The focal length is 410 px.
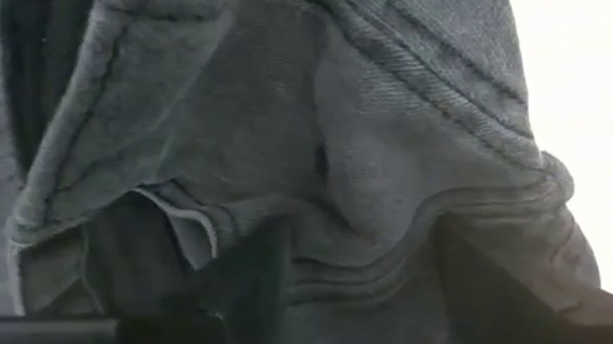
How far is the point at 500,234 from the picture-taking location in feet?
0.305

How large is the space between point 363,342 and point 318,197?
43 millimetres

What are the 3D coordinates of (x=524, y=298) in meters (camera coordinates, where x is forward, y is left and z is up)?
(0.068, -0.037, -0.022)

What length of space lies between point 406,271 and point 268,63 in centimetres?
6.4

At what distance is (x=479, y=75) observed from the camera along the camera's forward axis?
8.8 centimetres

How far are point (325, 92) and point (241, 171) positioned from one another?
0.099ft

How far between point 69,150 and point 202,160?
3.0 centimetres

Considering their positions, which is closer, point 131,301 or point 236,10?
point 236,10

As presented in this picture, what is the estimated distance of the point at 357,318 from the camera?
0.366 feet

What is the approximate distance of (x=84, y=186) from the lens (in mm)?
95

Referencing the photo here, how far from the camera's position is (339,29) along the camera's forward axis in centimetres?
9.1

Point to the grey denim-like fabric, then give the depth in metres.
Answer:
(346, 148), 0.102 metres

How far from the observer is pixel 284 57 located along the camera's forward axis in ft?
0.319

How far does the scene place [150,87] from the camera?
0.290ft

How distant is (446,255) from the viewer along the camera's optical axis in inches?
3.86

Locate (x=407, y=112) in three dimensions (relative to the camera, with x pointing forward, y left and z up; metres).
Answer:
(0.093, -0.023, 0.014)
